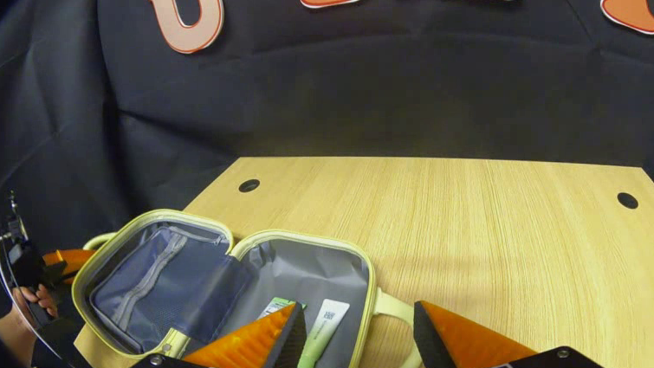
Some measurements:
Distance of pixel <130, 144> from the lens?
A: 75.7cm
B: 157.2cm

A

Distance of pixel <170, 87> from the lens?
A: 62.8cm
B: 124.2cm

A

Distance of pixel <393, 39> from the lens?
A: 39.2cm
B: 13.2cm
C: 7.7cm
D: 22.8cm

A

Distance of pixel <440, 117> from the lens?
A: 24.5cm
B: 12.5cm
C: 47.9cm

C

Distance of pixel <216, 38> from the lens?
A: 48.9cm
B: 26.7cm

A

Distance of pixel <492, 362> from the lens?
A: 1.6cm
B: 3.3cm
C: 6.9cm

C

